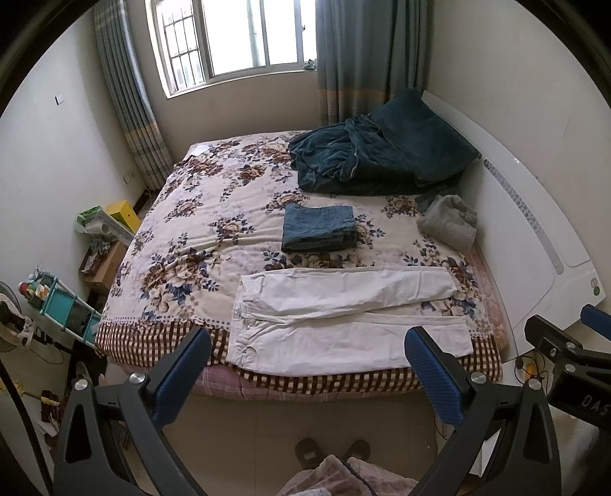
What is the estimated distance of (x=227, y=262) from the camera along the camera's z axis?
0.878 meters

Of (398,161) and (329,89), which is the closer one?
(398,161)

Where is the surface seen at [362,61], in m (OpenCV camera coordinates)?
(0.375, -1.422, 1.223)

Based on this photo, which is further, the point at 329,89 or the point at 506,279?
the point at 329,89

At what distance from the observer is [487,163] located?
0.833 meters

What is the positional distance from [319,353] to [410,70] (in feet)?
6.266

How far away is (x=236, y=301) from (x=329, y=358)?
1.213 ft

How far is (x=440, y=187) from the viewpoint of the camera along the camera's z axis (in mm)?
1026

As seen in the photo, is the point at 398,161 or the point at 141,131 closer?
the point at 398,161

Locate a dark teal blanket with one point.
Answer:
(374, 152)

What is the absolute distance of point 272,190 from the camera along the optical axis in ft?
3.723

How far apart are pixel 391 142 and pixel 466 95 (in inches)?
23.28

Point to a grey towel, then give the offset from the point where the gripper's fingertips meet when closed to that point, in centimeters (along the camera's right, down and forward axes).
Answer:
[448, 220], offset (59.6, -18.4, 74.1)

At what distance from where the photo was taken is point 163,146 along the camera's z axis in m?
1.786

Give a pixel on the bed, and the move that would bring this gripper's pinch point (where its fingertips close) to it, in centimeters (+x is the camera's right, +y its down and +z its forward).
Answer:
(183, 243), offset (-58.2, -8.6, 81.1)

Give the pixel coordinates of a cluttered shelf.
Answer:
[64, 305]

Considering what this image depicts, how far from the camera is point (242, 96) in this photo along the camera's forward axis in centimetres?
151.9

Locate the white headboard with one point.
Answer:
[535,237]

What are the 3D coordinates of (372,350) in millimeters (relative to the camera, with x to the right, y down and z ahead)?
(194, 300, 670)

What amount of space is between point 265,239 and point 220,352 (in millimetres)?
479

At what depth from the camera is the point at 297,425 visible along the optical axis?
1.037m

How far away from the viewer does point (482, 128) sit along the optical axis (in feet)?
2.689
